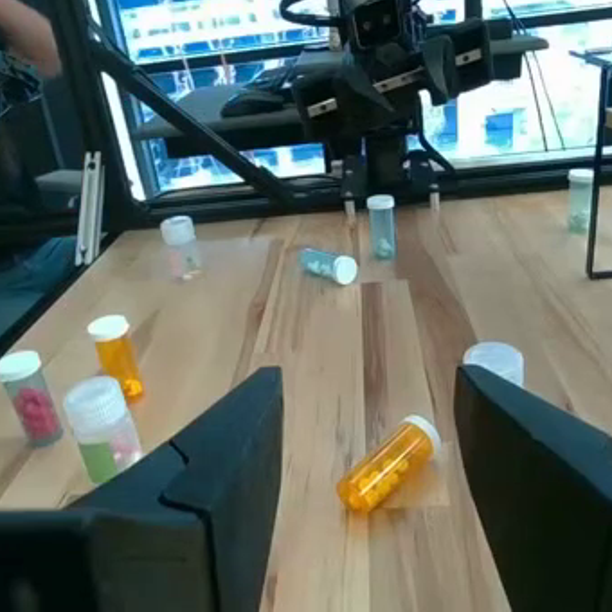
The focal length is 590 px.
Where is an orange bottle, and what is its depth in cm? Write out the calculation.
Position in the image: (389, 467)
Edges: (347, 507), (432, 424)
Size in the image = √((432 - 347)² + (507 - 424)²) = 119 px
Real size ≈ 6.7 cm
Depth = focal length × real size / size in the image = 590 × 6.7 / 119 = 33.2 cm
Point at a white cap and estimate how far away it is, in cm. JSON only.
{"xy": [20, 366], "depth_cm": 36.5}
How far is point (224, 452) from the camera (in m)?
0.071
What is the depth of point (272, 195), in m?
0.764
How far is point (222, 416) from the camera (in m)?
0.082
